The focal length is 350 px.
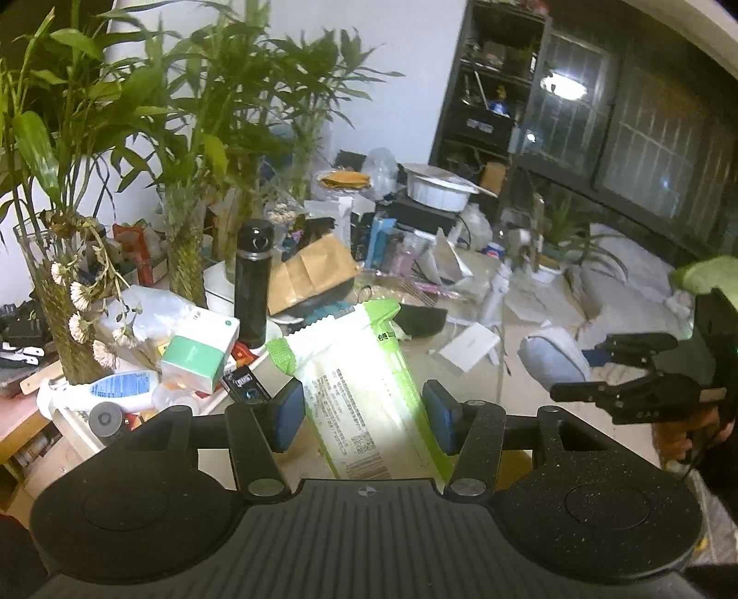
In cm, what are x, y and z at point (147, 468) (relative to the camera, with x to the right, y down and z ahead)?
(-4.4, 3.3, 5.3)

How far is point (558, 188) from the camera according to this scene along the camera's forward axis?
70.87 inches

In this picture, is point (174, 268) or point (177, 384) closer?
point (177, 384)

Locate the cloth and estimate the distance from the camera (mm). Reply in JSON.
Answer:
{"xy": [551, 364], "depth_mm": 262}

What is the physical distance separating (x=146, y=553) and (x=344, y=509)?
0.04 metres

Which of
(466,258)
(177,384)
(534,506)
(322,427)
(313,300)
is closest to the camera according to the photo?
(534,506)

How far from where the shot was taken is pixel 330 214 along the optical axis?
2.808 feet

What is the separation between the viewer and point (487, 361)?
2.353 ft

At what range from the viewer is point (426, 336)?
725 millimetres

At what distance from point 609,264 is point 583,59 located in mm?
1373

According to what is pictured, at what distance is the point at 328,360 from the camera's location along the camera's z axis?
0.13m

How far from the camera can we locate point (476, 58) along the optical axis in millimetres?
1159

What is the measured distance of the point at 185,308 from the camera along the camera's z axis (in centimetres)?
52.0

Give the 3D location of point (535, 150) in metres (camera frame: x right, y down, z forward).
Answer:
(1.113, -1.012, 1.878)

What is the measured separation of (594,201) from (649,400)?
6.829 feet

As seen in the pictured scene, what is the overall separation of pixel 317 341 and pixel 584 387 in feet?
0.74

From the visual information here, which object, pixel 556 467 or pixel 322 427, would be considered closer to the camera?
pixel 556 467

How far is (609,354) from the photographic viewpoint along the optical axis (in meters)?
0.27
